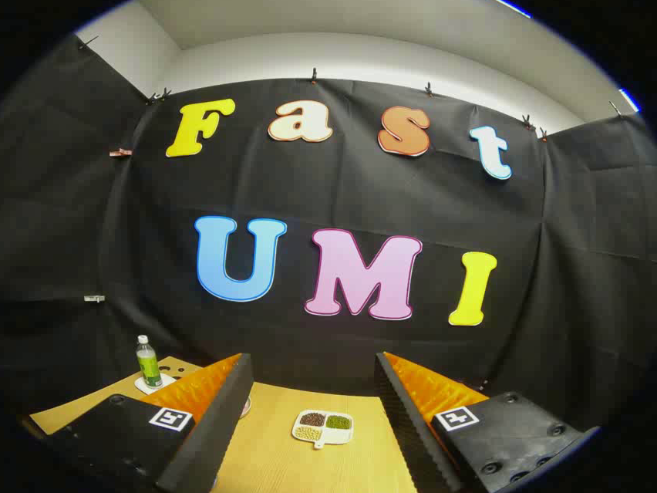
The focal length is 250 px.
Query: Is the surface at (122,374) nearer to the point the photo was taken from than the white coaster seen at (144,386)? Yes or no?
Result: no
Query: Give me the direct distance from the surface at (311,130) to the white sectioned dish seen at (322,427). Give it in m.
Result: 1.103 m
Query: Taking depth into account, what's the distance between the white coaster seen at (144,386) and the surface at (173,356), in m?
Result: 0.336 m
